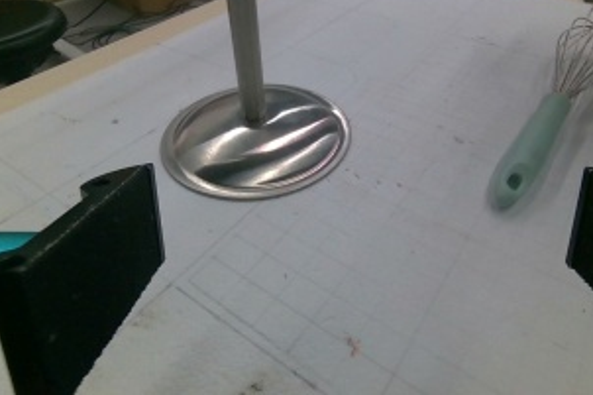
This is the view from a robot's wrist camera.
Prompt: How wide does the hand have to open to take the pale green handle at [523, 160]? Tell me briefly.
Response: Just about 22 millimetres.

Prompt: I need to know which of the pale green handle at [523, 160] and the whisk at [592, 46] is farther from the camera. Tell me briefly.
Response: That's the whisk.

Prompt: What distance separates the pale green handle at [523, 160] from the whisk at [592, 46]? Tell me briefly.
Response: It's about 275 millimetres.

